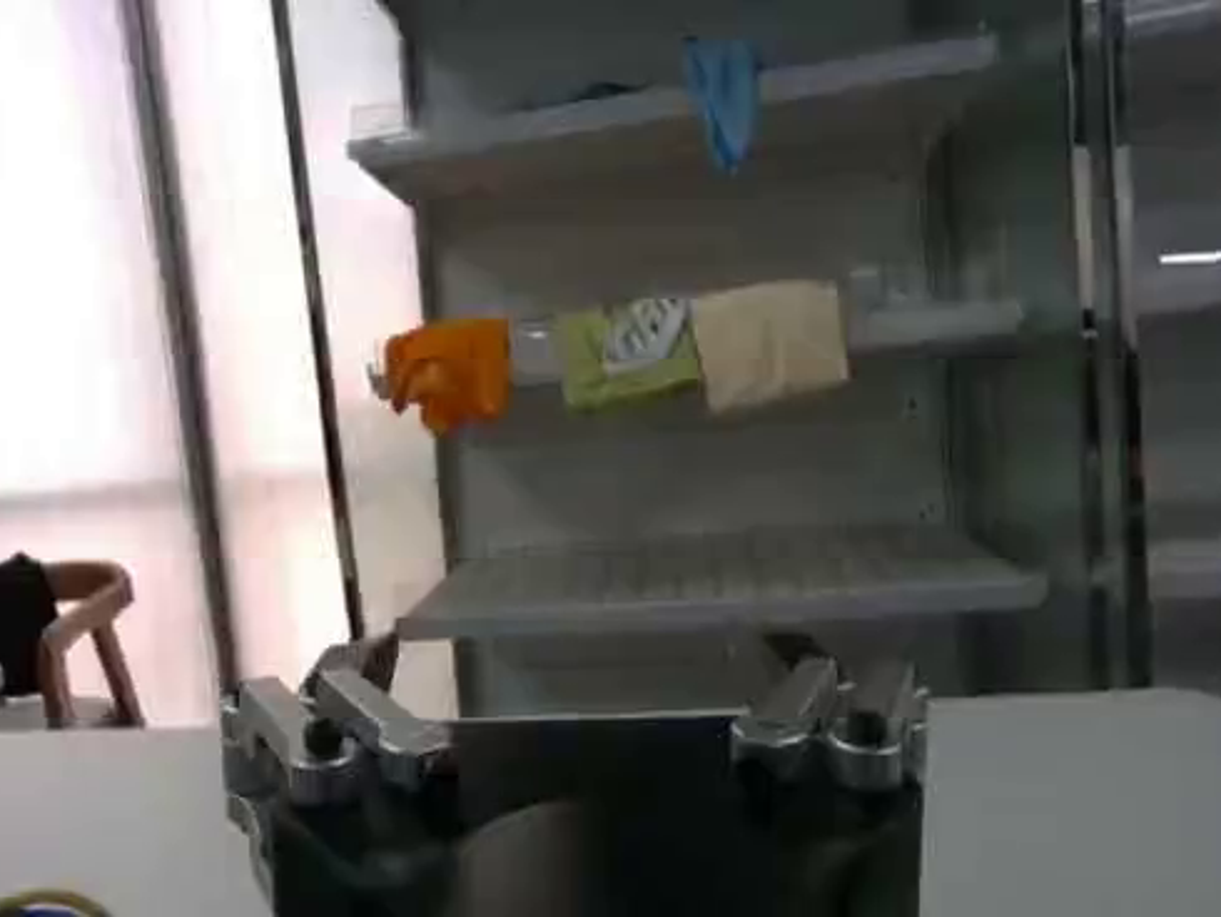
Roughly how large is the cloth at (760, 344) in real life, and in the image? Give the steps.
Actual span ≈ 19.1 cm
Edge pixels: (700, 357), (842, 328)
Span in pixels = sqrt((842 - 700)^2 + (357 - 328)^2) = 145 px
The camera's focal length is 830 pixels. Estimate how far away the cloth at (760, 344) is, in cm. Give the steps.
Distance = focal length * actual span / span in pixels = 830 * 19.1 / 145 = 109.3 cm
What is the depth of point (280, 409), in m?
1.93
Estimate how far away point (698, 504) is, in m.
1.53
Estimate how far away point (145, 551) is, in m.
2.07
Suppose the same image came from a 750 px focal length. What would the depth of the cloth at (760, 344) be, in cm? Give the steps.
Distance = focal length * actual span / span in pixels = 750 * 19.1 / 145 = 98.8 cm
